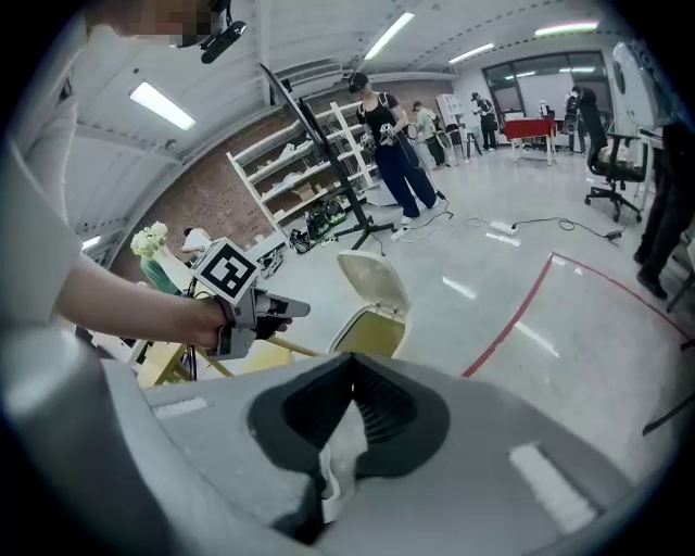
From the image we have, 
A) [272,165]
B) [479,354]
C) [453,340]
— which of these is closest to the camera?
[479,354]

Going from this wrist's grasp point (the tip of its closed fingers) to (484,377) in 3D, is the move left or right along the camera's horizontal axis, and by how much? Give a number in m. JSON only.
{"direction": "right", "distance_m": 0.546}

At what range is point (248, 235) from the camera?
3.04 m

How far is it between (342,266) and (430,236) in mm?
1212

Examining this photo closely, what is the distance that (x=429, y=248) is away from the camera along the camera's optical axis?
1266 mm

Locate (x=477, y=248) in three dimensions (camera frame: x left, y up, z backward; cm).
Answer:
(-90.6, 18.3, -102.2)

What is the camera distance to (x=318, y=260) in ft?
6.66

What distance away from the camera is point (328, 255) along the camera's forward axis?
6.553 feet

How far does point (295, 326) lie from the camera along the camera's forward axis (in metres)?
1.27

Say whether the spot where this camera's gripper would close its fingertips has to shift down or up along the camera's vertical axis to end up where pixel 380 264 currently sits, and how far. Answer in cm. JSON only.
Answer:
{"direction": "up", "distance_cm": 7.1}

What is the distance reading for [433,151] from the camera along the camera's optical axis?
3.10 metres

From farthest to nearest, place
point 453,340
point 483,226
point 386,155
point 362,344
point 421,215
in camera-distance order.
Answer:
1. point 421,215
2. point 386,155
3. point 483,226
4. point 453,340
5. point 362,344

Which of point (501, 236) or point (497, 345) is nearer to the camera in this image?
point (497, 345)

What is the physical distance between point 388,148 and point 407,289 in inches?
51.26

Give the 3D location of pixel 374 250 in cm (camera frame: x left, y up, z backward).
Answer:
(-21.5, 22.8, -160.9)

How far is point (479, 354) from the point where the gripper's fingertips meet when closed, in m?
0.79

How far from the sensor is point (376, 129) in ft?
4.05

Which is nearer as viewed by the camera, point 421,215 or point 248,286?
point 248,286

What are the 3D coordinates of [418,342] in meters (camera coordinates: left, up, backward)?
(-0.332, -0.348, -0.758)

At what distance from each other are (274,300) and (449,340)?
0.79 m

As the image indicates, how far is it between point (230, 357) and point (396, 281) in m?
0.33

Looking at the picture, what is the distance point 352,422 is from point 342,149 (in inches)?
157.83

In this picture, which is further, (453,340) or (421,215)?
(421,215)

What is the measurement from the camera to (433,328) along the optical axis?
773 millimetres

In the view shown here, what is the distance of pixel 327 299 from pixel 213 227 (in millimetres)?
3140

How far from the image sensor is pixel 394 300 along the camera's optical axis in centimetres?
43.1

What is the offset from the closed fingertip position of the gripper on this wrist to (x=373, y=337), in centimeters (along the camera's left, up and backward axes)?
(-7.4, -15.4, -40.4)
